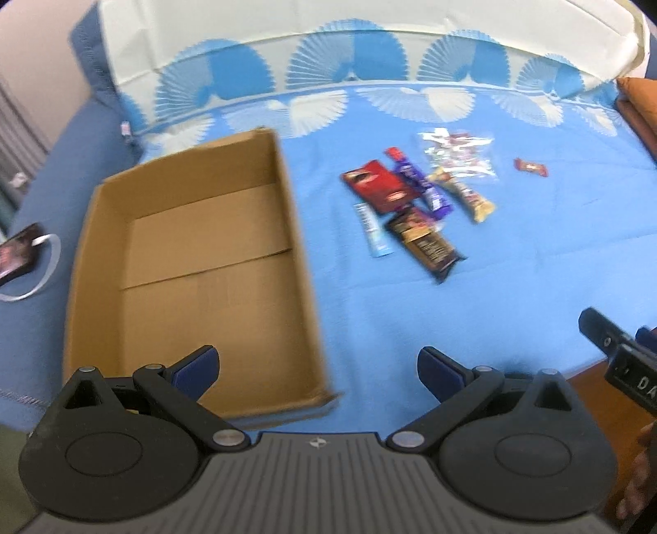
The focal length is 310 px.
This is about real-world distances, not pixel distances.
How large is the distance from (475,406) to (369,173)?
442 millimetres

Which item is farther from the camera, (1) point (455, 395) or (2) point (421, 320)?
(2) point (421, 320)

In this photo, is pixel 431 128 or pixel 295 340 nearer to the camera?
pixel 295 340

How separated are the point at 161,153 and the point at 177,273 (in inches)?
13.84

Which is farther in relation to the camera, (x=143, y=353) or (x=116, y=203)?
(x=116, y=203)

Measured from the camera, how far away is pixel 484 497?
3.7cm

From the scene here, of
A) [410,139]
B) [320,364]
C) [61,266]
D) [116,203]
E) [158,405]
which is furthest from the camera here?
[410,139]

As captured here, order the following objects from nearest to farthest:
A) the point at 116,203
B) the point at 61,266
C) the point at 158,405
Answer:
the point at 158,405 → the point at 61,266 → the point at 116,203

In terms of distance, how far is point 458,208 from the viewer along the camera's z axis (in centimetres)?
43.5

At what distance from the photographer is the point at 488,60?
0.521 meters

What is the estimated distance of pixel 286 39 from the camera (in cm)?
47.5

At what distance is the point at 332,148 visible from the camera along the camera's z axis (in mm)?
513

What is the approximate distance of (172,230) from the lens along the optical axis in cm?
42.7

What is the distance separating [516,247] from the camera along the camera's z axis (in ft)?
1.294

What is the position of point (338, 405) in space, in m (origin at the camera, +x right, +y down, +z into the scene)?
(0.020, 0.149, 0.325)

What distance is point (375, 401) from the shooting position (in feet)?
1.064

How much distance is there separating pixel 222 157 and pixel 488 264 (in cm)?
40.3

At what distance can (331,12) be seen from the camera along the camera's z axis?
0.440m

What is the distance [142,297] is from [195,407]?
0.379 metres

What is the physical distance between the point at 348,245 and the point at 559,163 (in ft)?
1.649

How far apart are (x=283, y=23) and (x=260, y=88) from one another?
15.8cm

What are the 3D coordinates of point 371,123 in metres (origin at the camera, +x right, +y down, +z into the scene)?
(0.098, -0.290, 0.534)

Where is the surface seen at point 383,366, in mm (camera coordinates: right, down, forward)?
(73, 108, 343)
